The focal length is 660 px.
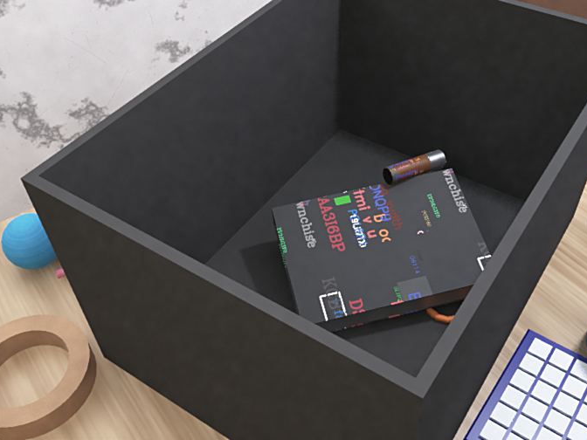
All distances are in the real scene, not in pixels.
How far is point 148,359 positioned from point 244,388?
11.6 centimetres

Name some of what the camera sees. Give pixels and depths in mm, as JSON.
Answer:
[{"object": "book", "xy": [380, 250], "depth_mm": 611}, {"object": "ball", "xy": [27, 243], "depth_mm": 644}, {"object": "battery", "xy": [413, 167], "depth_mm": 644}]

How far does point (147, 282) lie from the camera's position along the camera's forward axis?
433 mm

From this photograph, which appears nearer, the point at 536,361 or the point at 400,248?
the point at 536,361

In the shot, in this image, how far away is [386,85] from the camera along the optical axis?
0.728 metres

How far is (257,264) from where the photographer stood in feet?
2.196

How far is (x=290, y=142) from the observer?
723 mm

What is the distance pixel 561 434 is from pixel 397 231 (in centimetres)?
22.2

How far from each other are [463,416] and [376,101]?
0.372 meters

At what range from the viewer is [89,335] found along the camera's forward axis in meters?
0.623

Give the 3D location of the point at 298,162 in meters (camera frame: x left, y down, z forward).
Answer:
(-0.006, -0.066, 0.758)

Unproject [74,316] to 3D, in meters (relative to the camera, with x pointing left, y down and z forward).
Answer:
(0.209, 0.092, 0.639)

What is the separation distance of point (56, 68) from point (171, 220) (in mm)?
515

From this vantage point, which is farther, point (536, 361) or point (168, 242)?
point (168, 242)

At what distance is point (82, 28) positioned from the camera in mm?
977

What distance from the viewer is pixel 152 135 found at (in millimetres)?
529

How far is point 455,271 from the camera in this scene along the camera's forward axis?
0.597m
